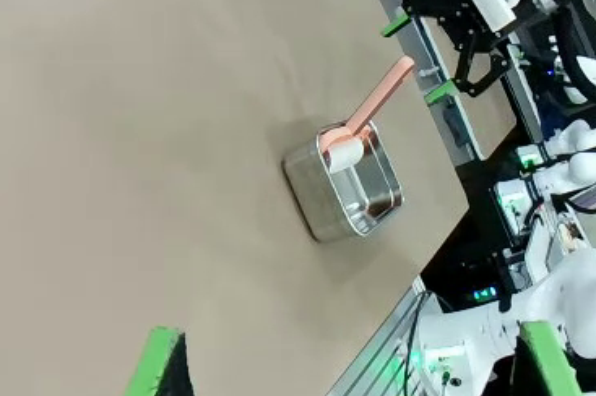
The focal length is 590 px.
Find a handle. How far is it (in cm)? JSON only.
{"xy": [398, 73], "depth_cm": 66.1}
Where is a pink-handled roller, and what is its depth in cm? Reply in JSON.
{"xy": [340, 143], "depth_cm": 67.8}
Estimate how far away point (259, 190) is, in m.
0.59
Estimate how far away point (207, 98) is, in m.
0.56
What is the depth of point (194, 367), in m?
0.42
